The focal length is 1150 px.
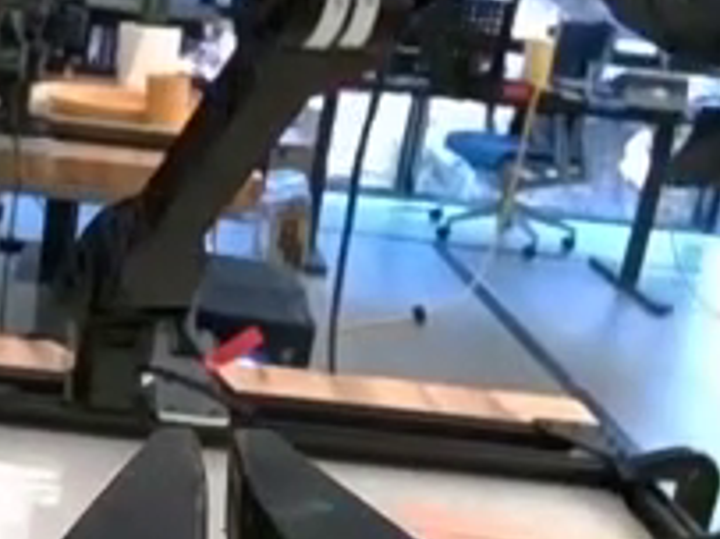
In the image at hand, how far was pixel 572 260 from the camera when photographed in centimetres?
456.5

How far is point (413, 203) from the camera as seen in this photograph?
171.33 inches

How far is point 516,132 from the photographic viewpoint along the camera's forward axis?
4217 millimetres

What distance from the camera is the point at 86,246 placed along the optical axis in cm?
77.5

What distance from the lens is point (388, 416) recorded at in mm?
851

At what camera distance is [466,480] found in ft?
2.617

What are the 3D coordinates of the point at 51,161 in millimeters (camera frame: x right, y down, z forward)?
(-423, -149, 1545)

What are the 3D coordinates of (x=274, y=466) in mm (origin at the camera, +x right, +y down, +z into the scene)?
(-7, 16, 97)

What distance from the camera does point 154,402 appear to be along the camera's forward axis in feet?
2.541

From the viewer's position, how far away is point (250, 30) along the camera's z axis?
0.623 metres

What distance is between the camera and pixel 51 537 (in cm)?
62.2

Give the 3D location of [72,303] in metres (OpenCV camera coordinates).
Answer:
(-0.201, 0.023, 0.788)
